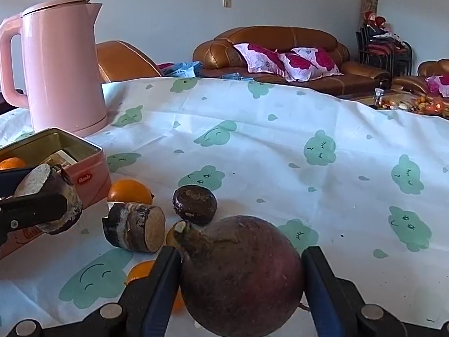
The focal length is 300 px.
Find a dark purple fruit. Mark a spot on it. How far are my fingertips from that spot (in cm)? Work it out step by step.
Where the fingertips would meet: at (241, 258), depth ≈ 12.9 cm
Dark purple fruit: at (242, 272), depth ≈ 9.5 cm
Ahead = object depth - fingertip depth = 9.5 - 12.9 = -3.4 cm
Right of the fingertips ≈ 0.0 cm
Down from the fingertips ≈ -0.5 cm
Straight-line distance = √(ahead² + right² + down²) = √((-3.4)² + 0.0² + (-0.5)²) = 3.4 cm
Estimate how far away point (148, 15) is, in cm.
229.2
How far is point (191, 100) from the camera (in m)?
0.47
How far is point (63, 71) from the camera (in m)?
0.38
